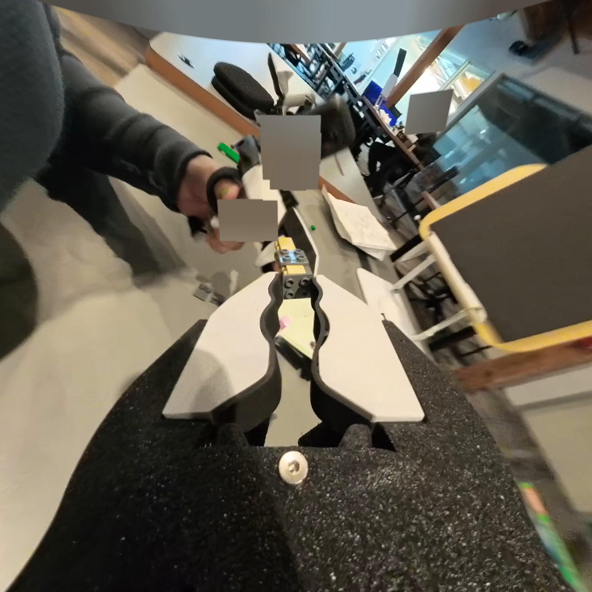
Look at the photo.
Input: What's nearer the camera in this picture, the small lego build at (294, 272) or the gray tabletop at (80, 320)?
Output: The small lego build is nearer the lens.
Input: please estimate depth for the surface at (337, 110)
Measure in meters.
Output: Looks like 0.220 m.
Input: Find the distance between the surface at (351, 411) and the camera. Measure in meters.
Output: Approximately 0.065 m.
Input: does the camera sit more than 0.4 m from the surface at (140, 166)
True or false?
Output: false
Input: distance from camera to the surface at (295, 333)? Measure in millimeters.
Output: I'd estimate 355 mm.
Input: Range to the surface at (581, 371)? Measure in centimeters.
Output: 257.1 cm, roughly.
